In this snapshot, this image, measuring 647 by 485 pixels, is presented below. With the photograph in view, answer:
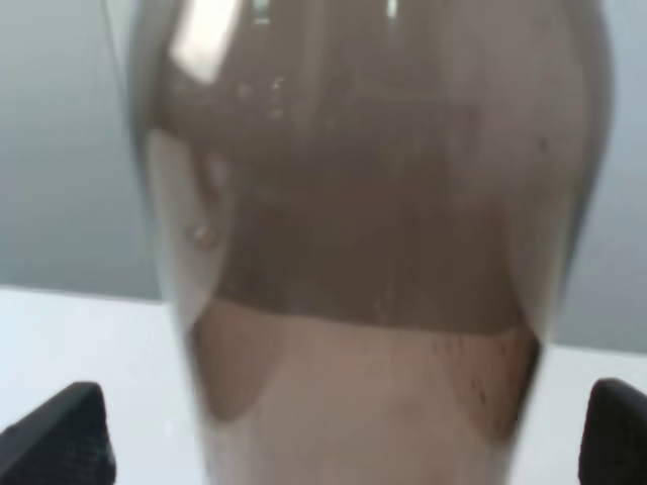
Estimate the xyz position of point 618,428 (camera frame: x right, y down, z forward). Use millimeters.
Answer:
(49, 31, 104)

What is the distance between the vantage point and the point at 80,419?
0.11m

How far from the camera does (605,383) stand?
4.38 inches

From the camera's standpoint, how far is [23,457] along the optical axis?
90mm

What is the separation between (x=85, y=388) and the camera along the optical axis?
113 millimetres

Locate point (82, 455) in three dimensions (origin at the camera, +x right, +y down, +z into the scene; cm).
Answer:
(-4.2, 3.6, 10.7)

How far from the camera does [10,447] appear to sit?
9.1 cm

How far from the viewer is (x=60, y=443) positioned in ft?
0.33

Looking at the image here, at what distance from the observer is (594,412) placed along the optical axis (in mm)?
113

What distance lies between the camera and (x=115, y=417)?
281 millimetres

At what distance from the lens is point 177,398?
296 millimetres

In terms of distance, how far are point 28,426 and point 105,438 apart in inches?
0.87

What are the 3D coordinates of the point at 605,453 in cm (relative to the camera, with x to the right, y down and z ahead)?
(4.9, 3.6, 10.8)
